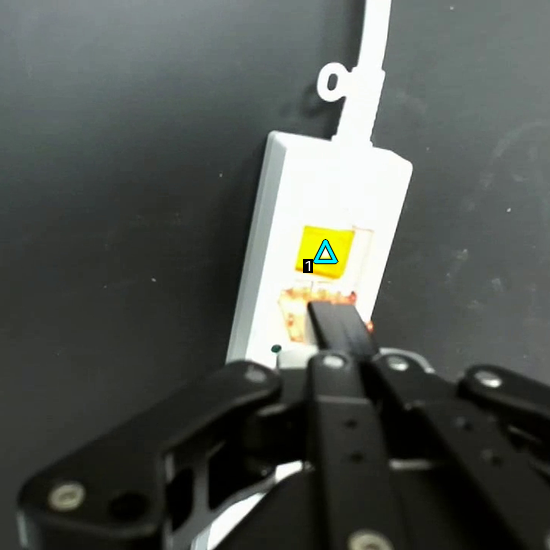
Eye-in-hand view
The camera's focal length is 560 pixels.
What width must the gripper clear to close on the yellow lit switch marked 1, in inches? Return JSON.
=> {"answer_in": 0.8}
